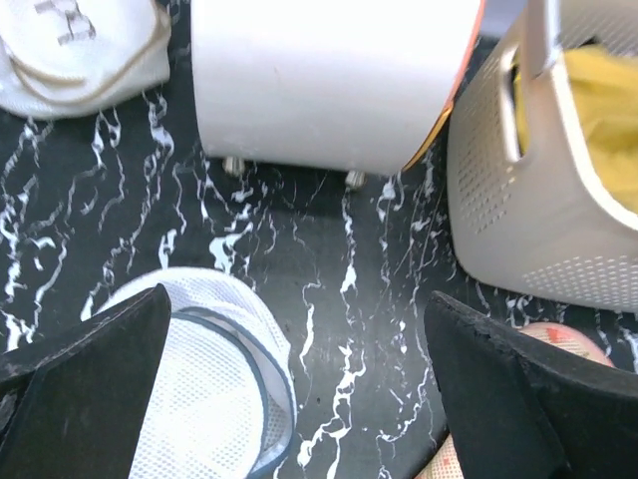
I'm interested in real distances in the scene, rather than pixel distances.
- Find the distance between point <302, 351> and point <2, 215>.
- About 30.0 cm, straight-line.
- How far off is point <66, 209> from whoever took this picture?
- I'd estimate 39.0 cm.
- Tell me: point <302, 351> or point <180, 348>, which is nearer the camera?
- It looks like point <180, 348> is nearer.
